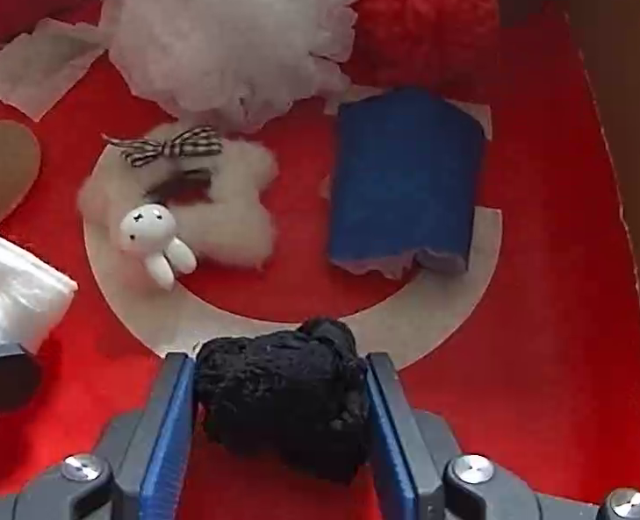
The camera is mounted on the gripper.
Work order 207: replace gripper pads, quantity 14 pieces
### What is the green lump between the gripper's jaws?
The lump between the jaws is black, not green, and looks crumpled.

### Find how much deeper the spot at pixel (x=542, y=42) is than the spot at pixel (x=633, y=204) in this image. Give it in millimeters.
It's 77 mm farther away.

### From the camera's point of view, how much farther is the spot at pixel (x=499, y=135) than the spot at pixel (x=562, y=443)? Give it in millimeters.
Around 69 mm, I think.

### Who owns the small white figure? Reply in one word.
Unknown

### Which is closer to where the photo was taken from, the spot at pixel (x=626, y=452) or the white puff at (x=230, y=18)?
It looks like the spot at pixel (x=626, y=452) is nearer.

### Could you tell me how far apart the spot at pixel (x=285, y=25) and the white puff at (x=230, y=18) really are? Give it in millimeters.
About 17 mm, straight-line.

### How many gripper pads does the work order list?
The work order lists 14 pieces.

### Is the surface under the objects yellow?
No, the surface is red.

